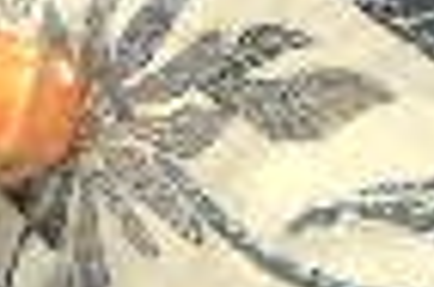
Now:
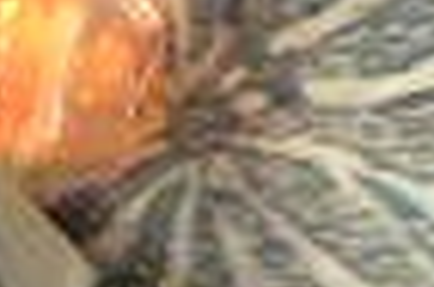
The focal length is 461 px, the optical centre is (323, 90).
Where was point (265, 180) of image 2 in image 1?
[114, 162]
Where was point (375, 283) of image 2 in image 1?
[162, 215]
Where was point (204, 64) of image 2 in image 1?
[88, 100]
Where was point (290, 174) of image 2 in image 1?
[125, 158]
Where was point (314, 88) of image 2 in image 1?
[137, 110]
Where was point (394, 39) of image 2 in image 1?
[174, 80]
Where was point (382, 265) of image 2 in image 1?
[165, 204]
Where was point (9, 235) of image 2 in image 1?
out of view
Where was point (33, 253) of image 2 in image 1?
out of view
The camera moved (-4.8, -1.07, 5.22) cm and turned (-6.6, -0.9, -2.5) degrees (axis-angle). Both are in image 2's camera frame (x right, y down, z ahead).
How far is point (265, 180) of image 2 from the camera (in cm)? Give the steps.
In image 1: (114, 162)
Lens distortion: too large to triangulate
Estimated depth ≈ 7.1 cm
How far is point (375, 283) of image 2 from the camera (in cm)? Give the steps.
In image 1: (162, 215)
Lens distortion: too large to triangulate
Estimated depth ≈ 6.4 cm
